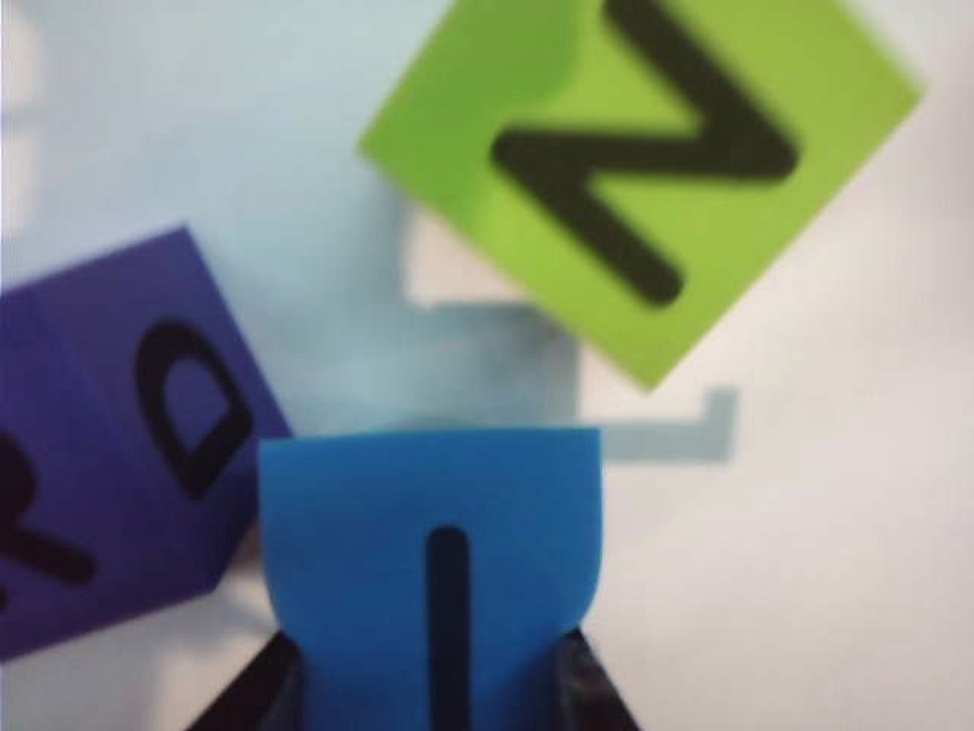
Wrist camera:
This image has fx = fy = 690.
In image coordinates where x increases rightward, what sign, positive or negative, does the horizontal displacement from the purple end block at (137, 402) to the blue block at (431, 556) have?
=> Positive.
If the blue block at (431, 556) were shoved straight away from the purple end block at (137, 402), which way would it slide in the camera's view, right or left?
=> Right.
